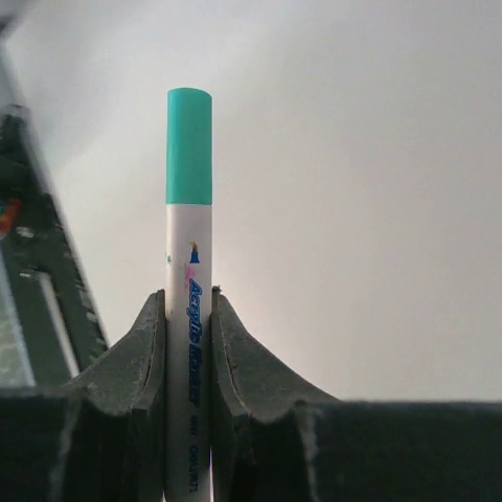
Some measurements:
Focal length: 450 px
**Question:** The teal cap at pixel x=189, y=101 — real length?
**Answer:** 3.0cm

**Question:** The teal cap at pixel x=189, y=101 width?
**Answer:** 1.1cm

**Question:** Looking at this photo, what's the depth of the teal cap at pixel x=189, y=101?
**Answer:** 11.6cm

